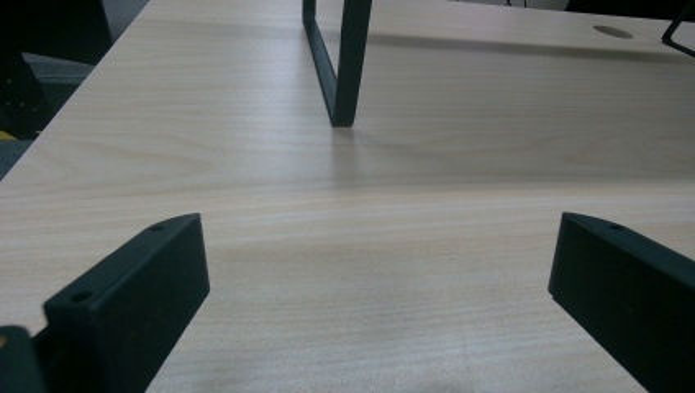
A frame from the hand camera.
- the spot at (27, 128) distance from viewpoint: 106.7 centimetres
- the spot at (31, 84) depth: 112.1 centimetres
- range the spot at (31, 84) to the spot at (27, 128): 16.4 centimetres
